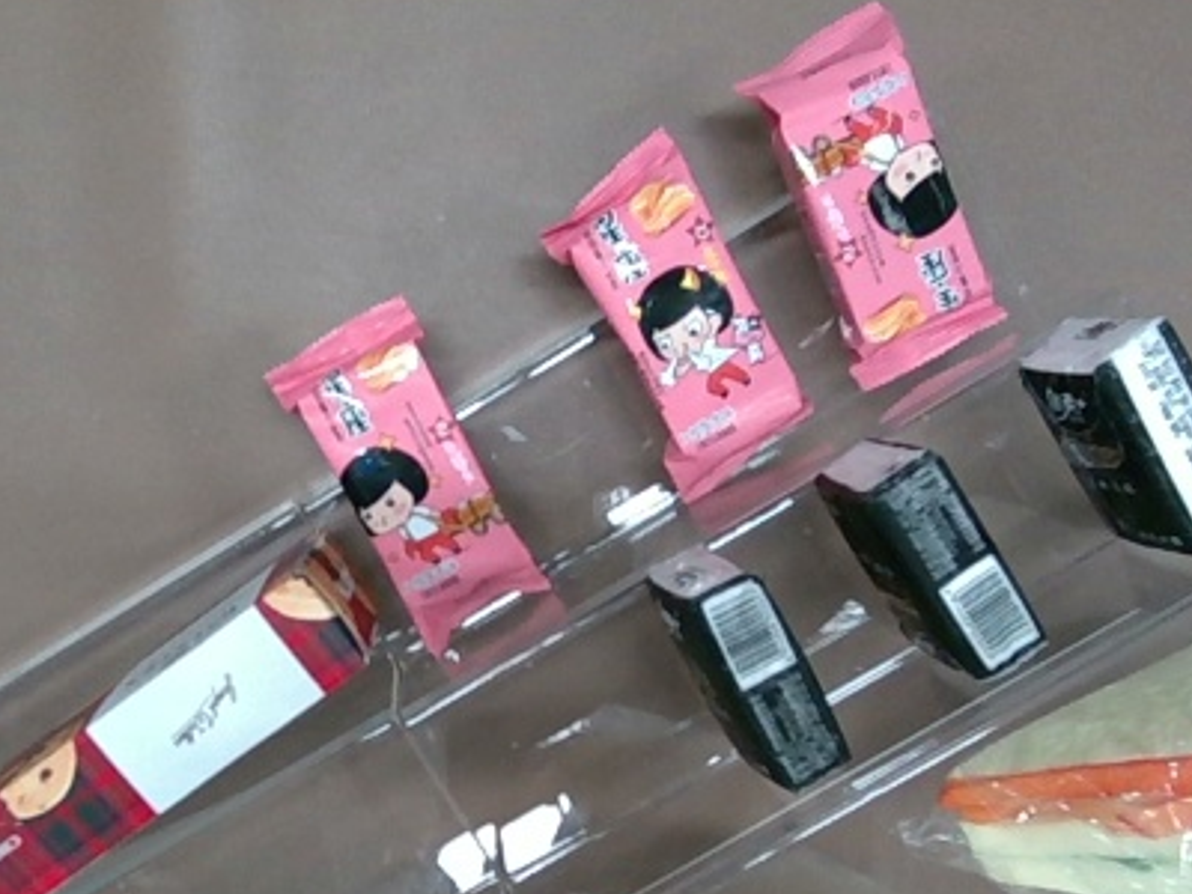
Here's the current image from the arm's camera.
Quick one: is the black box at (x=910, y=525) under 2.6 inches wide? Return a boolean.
True
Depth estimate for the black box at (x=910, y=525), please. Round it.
Around 35 centimetres.
